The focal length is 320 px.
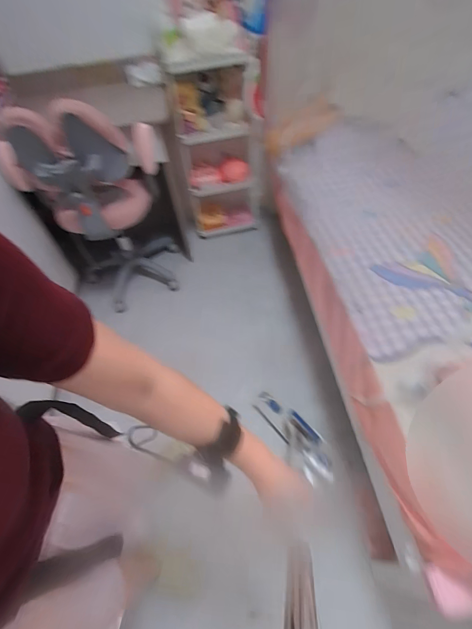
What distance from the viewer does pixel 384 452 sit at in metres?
0.78

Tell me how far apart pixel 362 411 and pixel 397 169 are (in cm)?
103.0

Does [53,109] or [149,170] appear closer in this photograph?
[53,109]

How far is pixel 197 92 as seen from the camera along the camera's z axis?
1.45m

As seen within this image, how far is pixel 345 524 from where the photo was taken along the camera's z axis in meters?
1.06

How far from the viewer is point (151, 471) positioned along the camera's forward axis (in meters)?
0.74

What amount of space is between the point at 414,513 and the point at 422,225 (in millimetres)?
1008

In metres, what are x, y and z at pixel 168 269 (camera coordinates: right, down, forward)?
(-0.388, -0.255, 1.851)

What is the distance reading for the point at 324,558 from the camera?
1.02 metres

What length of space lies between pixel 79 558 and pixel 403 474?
65.9 cm

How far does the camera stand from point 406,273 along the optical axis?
102.7 cm

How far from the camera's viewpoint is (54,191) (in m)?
1.28

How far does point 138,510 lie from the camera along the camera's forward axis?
0.63 meters

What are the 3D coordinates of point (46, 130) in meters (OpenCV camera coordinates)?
(-0.643, -0.624, 1.096)

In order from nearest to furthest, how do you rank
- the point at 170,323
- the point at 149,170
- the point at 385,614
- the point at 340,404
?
the point at 385,614
the point at 340,404
the point at 149,170
the point at 170,323

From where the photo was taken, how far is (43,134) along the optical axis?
1.10m

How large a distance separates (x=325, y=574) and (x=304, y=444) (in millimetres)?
390

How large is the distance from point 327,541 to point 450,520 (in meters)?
0.54

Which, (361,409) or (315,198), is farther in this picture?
(315,198)

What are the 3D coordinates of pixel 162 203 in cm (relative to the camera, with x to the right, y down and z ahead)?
(-35.6, -54.1, 157.4)

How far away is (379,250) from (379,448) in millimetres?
667

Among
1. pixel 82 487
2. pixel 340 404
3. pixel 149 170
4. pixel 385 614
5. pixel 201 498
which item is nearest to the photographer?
pixel 82 487

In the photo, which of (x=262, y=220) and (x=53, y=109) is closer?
(x=53, y=109)
